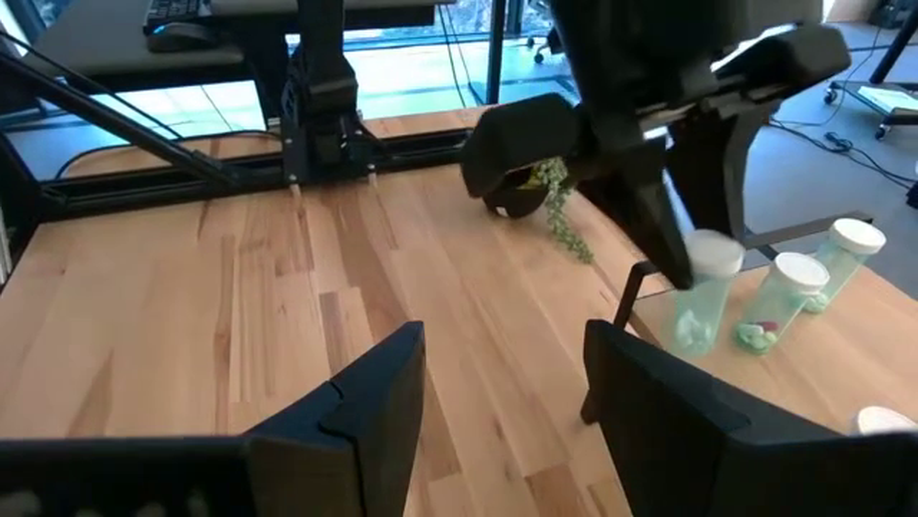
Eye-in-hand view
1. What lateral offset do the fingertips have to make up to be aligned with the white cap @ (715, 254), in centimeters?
That's 10 cm right.
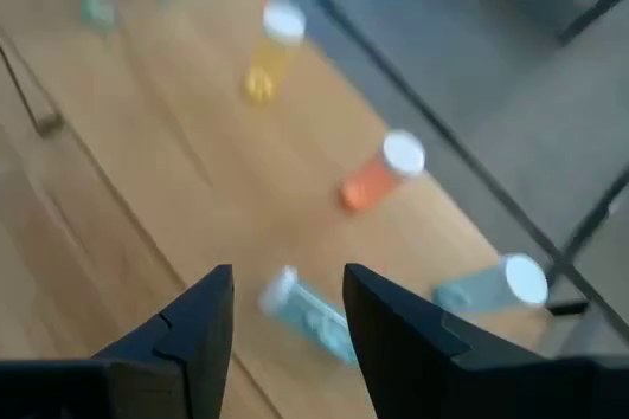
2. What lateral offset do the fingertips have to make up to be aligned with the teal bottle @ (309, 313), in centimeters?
That's 2 cm right.
